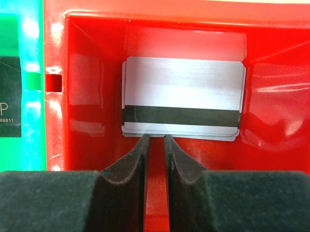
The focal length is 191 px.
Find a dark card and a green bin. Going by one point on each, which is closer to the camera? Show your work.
Dark card: pixel (9, 97), depth ≈ 14.8 cm
Green bin: pixel (30, 72), depth ≈ 7.5 cm
Depths: 7.5 < 14.8
Closer: green bin
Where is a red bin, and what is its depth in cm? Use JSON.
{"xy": [271, 97], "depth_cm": 11.7}
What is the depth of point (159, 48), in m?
0.115
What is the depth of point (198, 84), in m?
0.140
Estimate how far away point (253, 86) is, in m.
0.134
